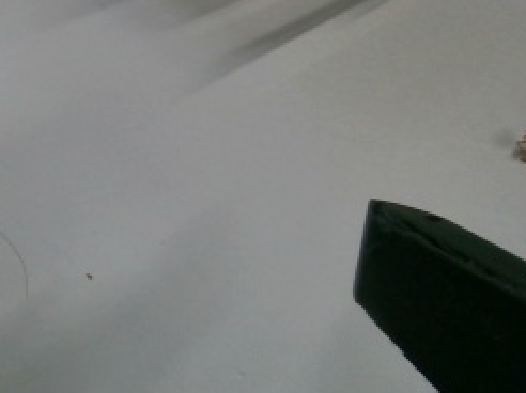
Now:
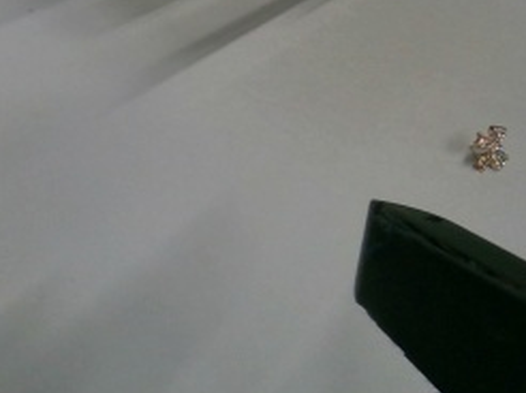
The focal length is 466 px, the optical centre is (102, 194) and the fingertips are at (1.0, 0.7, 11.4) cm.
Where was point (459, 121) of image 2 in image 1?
[506, 118]
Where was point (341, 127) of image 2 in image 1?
[393, 121]
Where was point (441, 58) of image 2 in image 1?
[485, 62]
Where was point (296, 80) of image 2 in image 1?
[349, 77]
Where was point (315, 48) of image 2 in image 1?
[366, 49]
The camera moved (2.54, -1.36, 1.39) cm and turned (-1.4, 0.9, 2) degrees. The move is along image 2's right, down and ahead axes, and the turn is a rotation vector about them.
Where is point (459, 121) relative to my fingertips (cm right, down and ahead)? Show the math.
In image 1: (506, 118)
Lens distortion: small
Corrected for the turn = (506, 118) rotated by (1.4, -0.9, -2) degrees = (492, 94)
Disparity in x = 492 − 459 = 33 px
Pixels from centre = 492 − 102 = 390 px
Depth = (focal length × move right − pixels from centre × move ahead) / disparity = (466 × 2.54 − 390 × 1.39) / 33 = (1183.64 − 542.1) / 33 = 641.54 / 33 = 19.4 cm
Right of the camera ≈ 15.1 cm
Down from the camera ≈ -3.1 cm
Offset = (right, down, depth) − fingertips = (15.1, -3.1, 19.4) − (1.0, 0.7, 11.4) = (14.1, -3.8, 8.0) cm
Between the fingers? no
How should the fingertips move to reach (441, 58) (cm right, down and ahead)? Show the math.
In image 1: (485, 62)
Lens distortion: small
Corrected for the turn = (485, 62) rotated by (1.4, -0.9, -2) degrees = (471, 38)
Disparity in x = 471 − 441 = 30 px
Pixels from centre = 471 − 102 = 369 px
Depth = (focal length × move right − pixels from centre × move ahead) / disparity = (466 × 2.54 − 369 × 1.39) / 30 = (1183.64 − 512.91) / 30 = 670.73 / 30 = 22.4 cm
Right of the camera ≈ 16.4 cm
Down from the camera ≈ -6.7 cm
Offset = (right, down, depth) − fingertips = (16.4, -6.7, 22.4) − (1.0, 0.7, 11.4) = (15.4, -7.4, 11.0) cm
Between the fingers? no
